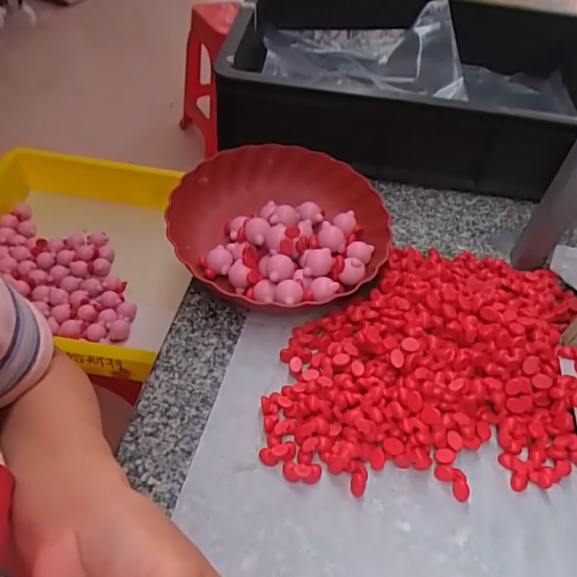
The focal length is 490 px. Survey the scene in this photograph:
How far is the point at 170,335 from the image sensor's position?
490mm

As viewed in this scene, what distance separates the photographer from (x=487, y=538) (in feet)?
1.28

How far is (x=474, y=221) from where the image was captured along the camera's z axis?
0.65m

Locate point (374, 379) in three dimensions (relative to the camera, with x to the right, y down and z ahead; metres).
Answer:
(0.077, 0.082, 0.440)

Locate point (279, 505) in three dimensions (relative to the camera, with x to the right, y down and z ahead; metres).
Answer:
(-0.007, 0.173, 0.392)

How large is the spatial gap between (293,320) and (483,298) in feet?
0.62

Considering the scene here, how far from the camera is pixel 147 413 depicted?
434mm

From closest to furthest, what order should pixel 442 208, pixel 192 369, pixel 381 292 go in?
pixel 192 369, pixel 381 292, pixel 442 208

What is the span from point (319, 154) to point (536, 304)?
305mm

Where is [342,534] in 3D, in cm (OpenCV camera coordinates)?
(4.2, 19.2, 38.2)

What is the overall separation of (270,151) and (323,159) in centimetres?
6.7

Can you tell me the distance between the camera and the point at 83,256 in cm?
85.0

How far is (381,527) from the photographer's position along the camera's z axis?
388 millimetres

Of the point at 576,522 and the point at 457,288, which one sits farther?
the point at 457,288

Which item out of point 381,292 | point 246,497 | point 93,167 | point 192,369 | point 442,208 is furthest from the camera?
point 93,167

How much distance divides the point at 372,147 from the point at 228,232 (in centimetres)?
22.1

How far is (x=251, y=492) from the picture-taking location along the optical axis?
39.8cm

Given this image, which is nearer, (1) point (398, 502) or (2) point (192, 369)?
(1) point (398, 502)

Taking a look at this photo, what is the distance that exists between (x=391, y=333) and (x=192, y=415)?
0.20 metres

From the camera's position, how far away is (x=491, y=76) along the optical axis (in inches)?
36.81

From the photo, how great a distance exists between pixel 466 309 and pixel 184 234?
0.32 metres

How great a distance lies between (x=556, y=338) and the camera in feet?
1.65
